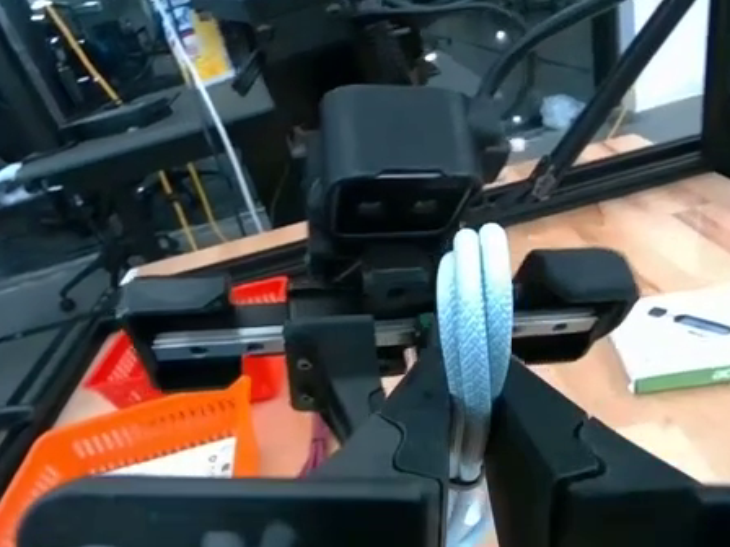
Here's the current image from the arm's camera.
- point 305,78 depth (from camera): 0.21m
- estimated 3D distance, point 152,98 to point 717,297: 0.97m
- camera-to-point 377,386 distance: 0.17m
